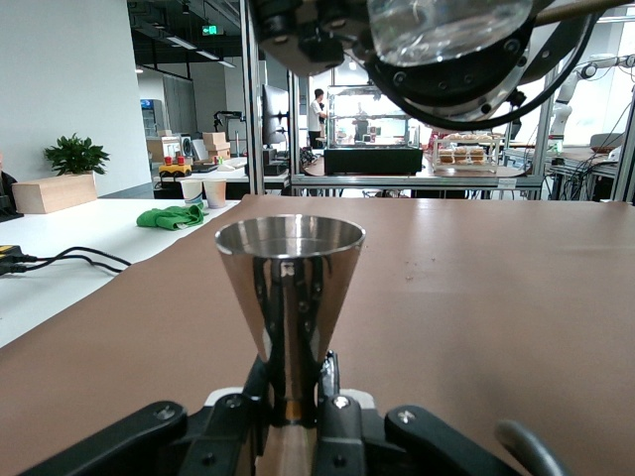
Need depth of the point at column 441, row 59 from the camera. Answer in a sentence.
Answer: That's 20.8 cm.
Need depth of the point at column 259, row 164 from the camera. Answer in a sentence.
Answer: That's 130.7 cm.
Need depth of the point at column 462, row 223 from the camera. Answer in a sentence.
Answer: That's 95.4 cm.
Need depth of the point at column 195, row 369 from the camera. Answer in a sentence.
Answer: That's 39.0 cm.
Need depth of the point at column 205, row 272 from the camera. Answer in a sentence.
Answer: That's 65.5 cm.
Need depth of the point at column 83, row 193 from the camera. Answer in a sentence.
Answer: That's 131.6 cm.
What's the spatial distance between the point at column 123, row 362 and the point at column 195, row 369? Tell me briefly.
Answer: roughly 8.1 cm
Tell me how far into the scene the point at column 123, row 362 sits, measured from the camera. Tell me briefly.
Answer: About 40.1 cm.
